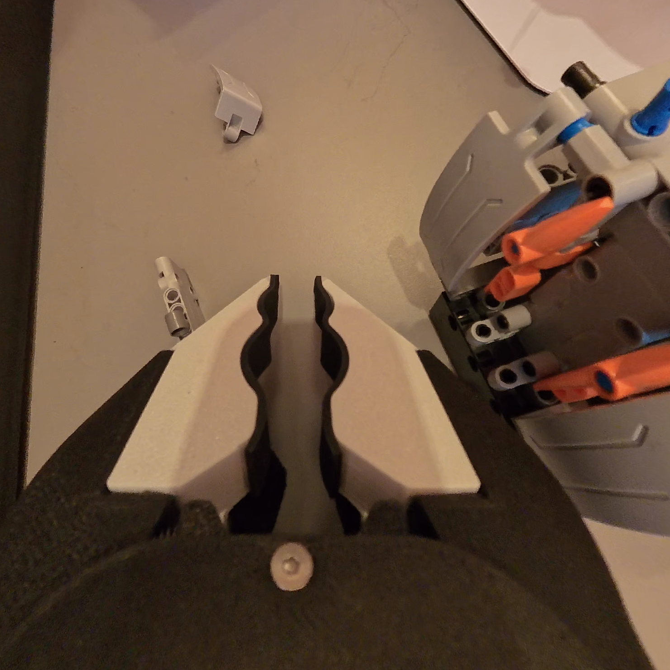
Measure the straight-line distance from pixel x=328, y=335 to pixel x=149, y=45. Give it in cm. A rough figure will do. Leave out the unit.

26

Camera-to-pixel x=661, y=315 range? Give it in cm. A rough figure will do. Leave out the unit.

8

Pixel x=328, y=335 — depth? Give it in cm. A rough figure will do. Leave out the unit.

10

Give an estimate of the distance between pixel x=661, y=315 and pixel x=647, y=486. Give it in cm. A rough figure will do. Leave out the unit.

3

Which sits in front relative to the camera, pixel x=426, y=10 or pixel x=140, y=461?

pixel x=140, y=461

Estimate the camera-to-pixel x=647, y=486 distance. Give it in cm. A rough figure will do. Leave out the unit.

8

